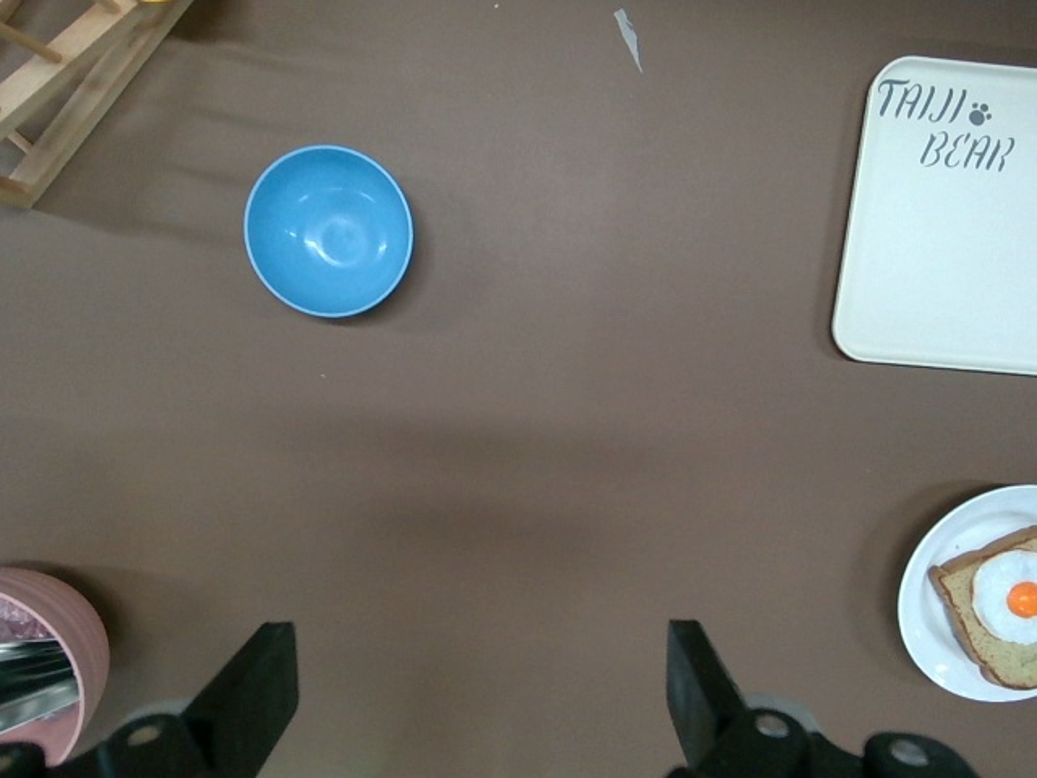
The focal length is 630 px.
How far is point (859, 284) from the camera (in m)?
0.57
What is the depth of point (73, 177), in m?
0.54
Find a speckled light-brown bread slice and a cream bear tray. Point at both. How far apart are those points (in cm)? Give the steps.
Speckled light-brown bread slice: at (1007, 663), depth ≈ 57.5 cm
Cream bear tray: at (937, 282), depth ≈ 57.3 cm
Gap across the image ≈ 35.7 cm
Depth gap = 57.5 - 57.3 = 0.2 cm
Total distance = √(gap across the image² + depth gap²) = √(35.7² + 0.2²) = 35.7 cm
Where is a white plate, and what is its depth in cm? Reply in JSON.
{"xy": [998, 511], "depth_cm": 59.2}
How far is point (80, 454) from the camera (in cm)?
57.4
